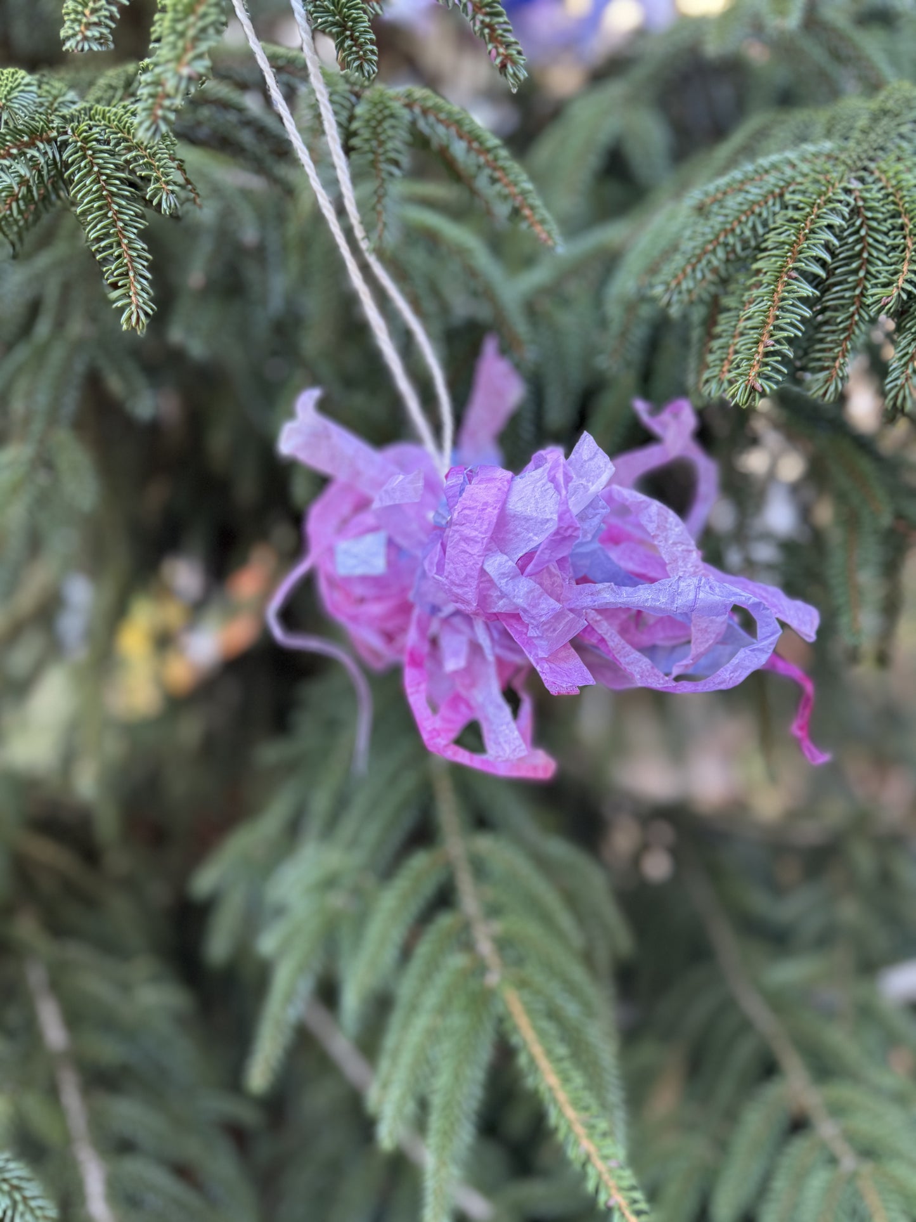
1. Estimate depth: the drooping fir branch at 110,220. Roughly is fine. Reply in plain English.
About 23 centimetres from the camera.
